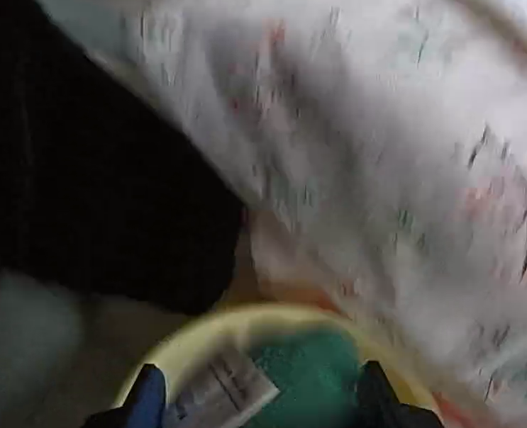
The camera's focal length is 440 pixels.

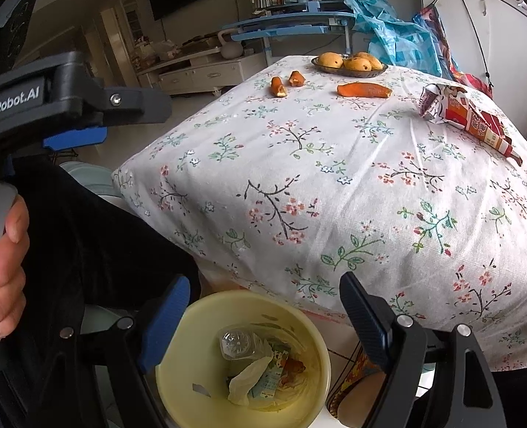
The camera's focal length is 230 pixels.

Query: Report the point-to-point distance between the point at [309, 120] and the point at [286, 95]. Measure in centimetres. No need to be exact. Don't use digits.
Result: nine centimetres
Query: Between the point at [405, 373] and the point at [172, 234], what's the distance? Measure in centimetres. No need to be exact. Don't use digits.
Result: twenty-four centimetres
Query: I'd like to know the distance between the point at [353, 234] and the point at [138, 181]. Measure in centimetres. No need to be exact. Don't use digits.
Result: twenty-two centimetres
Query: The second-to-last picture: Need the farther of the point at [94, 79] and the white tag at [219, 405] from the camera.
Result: the point at [94, 79]
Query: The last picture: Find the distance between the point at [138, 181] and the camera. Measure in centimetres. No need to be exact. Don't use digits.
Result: twenty-two centimetres
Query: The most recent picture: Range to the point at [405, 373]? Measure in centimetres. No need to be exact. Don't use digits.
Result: four centimetres
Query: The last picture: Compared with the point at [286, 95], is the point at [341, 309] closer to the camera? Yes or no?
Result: yes
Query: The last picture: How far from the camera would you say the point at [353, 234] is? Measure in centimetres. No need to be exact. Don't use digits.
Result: twelve centimetres
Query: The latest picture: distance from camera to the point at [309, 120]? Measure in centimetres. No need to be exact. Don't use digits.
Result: twenty-two centimetres
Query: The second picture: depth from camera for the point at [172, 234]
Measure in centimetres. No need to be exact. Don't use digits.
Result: twenty-three centimetres
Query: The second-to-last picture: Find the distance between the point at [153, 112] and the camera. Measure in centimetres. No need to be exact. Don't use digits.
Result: twenty-seven centimetres
